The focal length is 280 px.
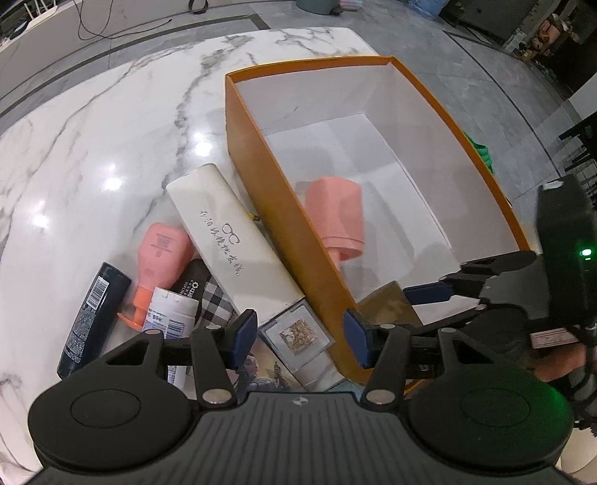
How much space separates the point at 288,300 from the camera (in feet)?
0.754

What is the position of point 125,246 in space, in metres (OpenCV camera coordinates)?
(-0.189, -0.004, 0.260)

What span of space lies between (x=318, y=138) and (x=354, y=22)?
4.909 feet

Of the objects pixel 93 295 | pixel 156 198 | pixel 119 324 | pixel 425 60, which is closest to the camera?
pixel 93 295

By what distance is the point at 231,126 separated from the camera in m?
0.249

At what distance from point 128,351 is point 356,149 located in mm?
345

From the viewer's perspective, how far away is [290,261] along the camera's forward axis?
0.806ft

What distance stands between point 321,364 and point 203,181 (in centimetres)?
20.9

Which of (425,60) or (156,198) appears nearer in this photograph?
(156,198)

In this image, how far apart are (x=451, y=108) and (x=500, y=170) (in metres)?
0.379

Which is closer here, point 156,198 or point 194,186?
point 194,186

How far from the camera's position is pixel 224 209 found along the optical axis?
241 millimetres

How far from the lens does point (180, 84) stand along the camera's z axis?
33.8 cm

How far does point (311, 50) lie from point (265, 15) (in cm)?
111.6

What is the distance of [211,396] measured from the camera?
0.060 meters

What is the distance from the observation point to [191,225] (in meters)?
0.229

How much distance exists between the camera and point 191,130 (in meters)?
0.317

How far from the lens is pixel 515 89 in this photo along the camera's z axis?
148.6 cm

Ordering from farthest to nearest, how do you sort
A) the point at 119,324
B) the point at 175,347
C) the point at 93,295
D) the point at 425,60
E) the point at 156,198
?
the point at 425,60 > the point at 156,198 > the point at 119,324 > the point at 93,295 > the point at 175,347

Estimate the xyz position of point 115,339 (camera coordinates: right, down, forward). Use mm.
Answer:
(-188, 91, 229)

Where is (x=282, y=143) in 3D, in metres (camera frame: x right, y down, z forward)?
(-0.022, -0.131, 0.328)

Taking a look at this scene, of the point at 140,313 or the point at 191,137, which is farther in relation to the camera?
the point at 191,137

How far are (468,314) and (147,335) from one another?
0.561 ft
